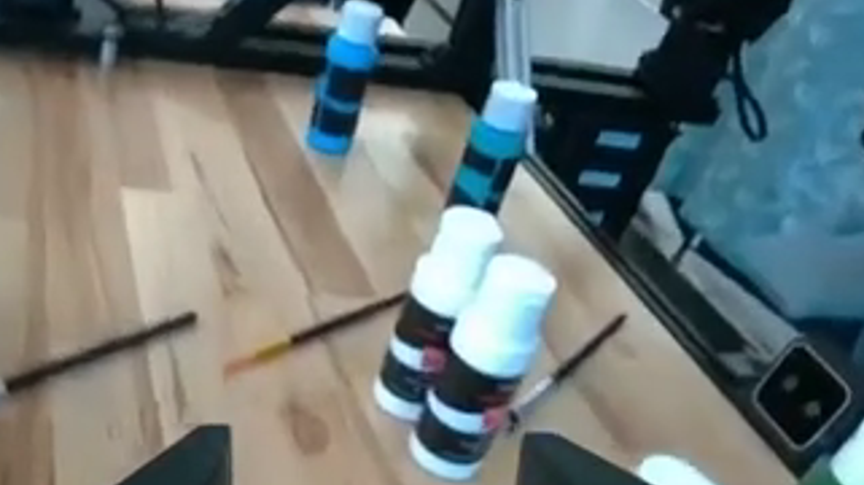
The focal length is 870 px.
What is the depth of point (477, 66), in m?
0.75
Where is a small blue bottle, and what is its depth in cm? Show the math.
Position in the image: (348, 55)
Edges: (321, 153), (368, 1)
Span in pixels = √((368 − 321)² + (153 − 1)²) = 159 px
Physical span ≈ 10.6 cm
Depth = focal length × physical span ÷ span in pixels = 870 × 10.6 ÷ 159 = 58.0 cm
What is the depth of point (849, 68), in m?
2.00
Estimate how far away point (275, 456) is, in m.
0.38
